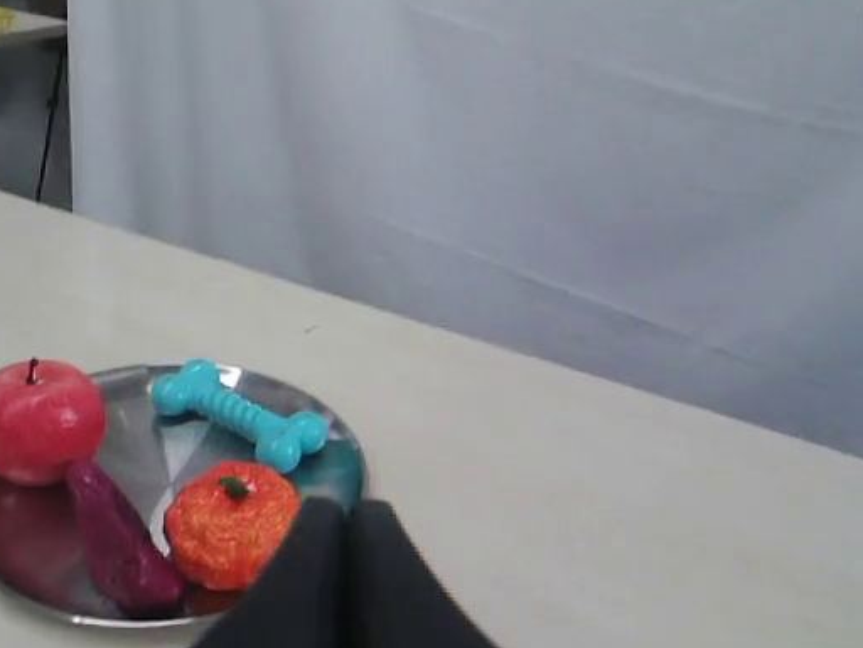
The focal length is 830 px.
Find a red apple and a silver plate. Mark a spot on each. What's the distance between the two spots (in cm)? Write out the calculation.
Red apple: pixel (37, 417), depth ≈ 50.8 cm
Silver plate: pixel (16, 529), depth ≈ 50.5 cm
Difference in the image plane ≈ 6.8 cm
Depth difference = 50.8 − 50.5 = 0.3 cm
Distance = √(difference in the image plane² + depth difference²) = √(6.8² + 0.3²) = 6.8 cm
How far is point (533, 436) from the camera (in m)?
0.633
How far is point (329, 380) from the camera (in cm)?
68.5
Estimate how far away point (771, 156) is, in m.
0.922
